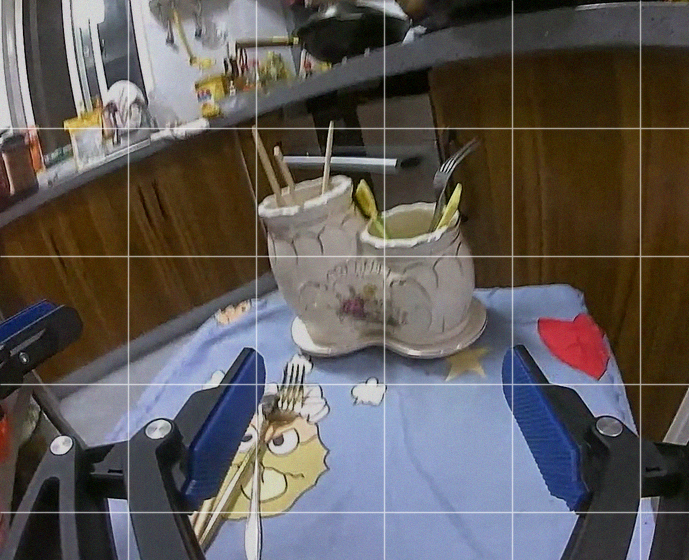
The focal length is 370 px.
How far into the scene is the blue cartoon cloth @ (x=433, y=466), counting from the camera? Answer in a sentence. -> As far as I can tell, the blue cartoon cloth @ (x=433, y=466) is 0.22 m from the camera.
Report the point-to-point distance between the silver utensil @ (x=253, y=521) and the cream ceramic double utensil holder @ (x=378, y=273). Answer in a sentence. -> The distance from the silver utensil @ (x=253, y=521) to the cream ceramic double utensil holder @ (x=378, y=273) is 0.20 m.
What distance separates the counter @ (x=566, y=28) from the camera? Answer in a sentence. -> From where the picture was taken, the counter @ (x=566, y=28) is about 0.26 m away.
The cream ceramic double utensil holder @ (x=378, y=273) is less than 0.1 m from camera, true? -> No.
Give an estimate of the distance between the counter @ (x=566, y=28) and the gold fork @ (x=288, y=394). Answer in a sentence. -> The gold fork @ (x=288, y=394) lies at a distance from the counter @ (x=566, y=28) of about 0.45 m.
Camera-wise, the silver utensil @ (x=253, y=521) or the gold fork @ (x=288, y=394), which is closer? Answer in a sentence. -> Depth-wise, of the silver utensil @ (x=253, y=521) and the gold fork @ (x=288, y=394), the nearer is the silver utensil.
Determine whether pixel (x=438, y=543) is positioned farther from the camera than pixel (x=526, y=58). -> No.
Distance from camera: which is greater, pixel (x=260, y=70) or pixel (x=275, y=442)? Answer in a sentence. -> From the camera's viewpoint, the farther of pixel (x=260, y=70) and pixel (x=275, y=442) is pixel (x=260, y=70).
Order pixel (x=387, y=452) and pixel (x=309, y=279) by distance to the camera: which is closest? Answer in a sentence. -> Of pixel (x=309, y=279) and pixel (x=387, y=452), the one nearer the lens is pixel (x=387, y=452).
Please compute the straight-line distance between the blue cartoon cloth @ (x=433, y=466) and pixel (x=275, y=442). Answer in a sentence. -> The distance separating the blue cartoon cloth @ (x=433, y=466) and pixel (x=275, y=442) is roughly 0.12 m.
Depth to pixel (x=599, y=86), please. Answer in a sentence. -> From where the picture was taken, pixel (x=599, y=86) is about 0.28 m away.
